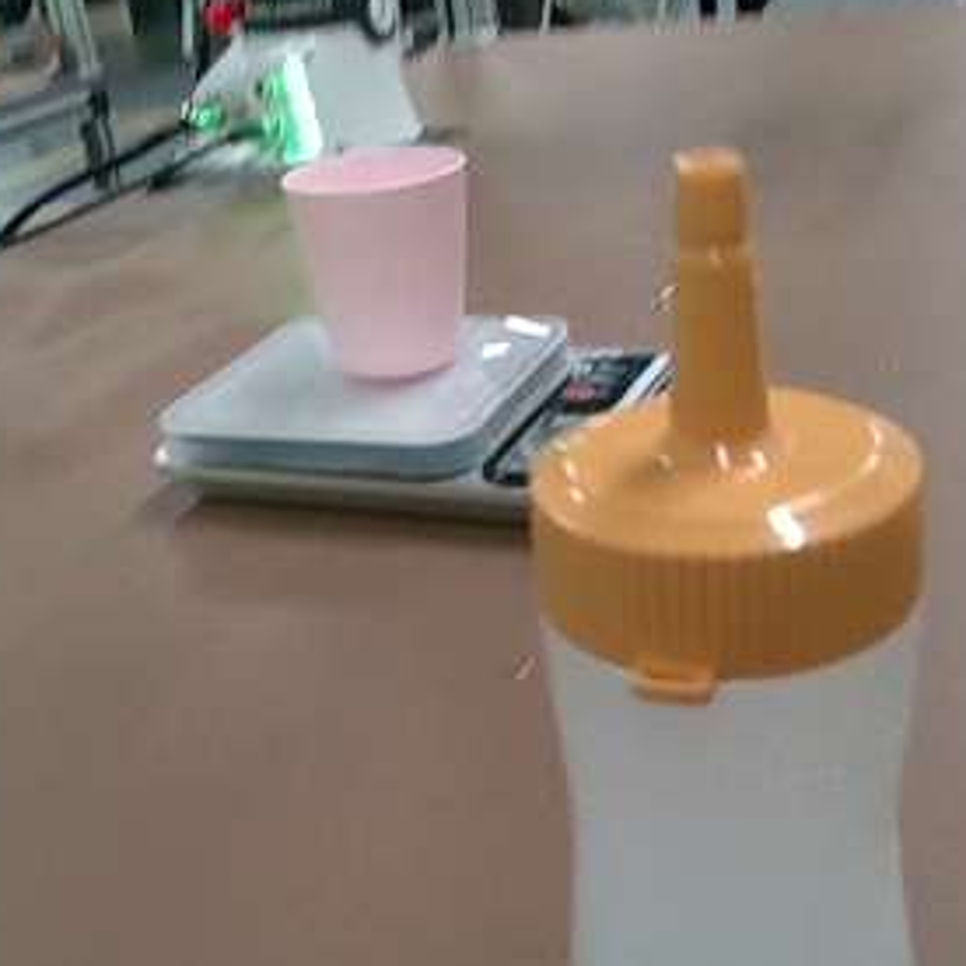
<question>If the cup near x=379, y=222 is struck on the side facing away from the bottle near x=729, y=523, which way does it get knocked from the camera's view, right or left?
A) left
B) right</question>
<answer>B) right</answer>
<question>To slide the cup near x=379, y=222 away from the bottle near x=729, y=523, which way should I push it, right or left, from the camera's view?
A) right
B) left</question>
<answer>B) left</answer>
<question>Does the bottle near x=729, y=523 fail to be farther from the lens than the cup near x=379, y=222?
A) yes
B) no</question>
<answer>A) yes</answer>
